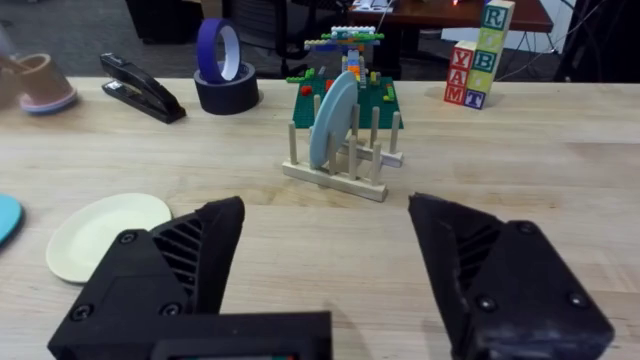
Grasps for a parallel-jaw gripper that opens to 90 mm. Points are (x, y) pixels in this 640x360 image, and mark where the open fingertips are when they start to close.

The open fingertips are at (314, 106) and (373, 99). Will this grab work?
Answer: Yes

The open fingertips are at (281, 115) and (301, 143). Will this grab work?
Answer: No

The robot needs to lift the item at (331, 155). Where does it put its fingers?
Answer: [[315, 106], [365, 106]]

